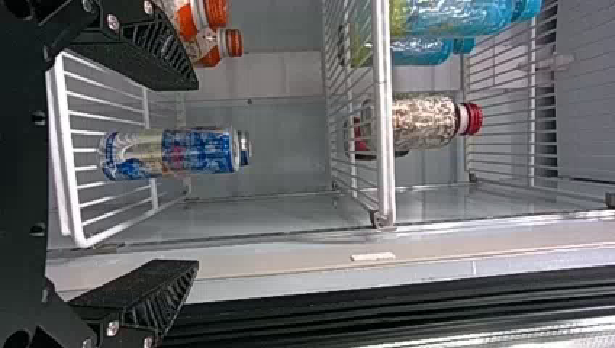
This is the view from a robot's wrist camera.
For point <57, 138> and point <171, 210>, which is farther from the camera? Reply in plain English.
Answer:
As for point <57, 138> and point <171, 210>, the farther away is point <171, 210>.
Report the depth value at point <448, 324>. Use cm. Roughly is fine. Reply in plain English.
Answer:
The distance between the lens and point <448, 324> is 19 centimeters.
So how far is point <171, 210> from point <448, 324> in cm? Roughly is fine. Reply in plain English.
Answer:
The vector from point <171, 210> to point <448, 324> has a length of 43 centimeters.
What is the distance between the camera and point <501, 316> in cm? Roughly is fine. Reply in plain English.
Answer:
In camera coordinates, point <501, 316> has a depth of 20 centimeters.
how far is point <57, 138> from point <385, 282> in real life
Use cm. Roughly is fine. Reply in plain English.
Answer:
Going straight from point <385, 282> to point <57, 138> covers 29 centimeters.
depth check: point <237, 81> vs point <39, 210>, which is farther
Reply in plain English.
Answer:
As for point <237, 81> and point <39, 210>, the farther away is point <237, 81>.
